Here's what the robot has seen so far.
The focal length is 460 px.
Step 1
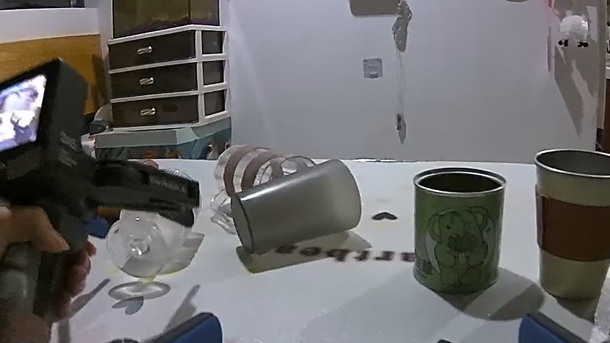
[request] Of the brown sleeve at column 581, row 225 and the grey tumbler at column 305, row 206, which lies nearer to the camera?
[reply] The brown sleeve.
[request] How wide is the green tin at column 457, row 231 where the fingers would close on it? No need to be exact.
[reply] Approximately 68 mm.
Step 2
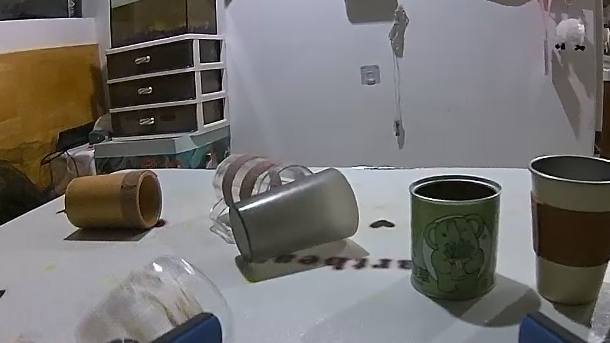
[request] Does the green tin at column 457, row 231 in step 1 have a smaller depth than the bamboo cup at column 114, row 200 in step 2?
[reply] Yes.
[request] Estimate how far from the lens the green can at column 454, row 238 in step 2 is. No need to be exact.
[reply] Approximately 337 mm.
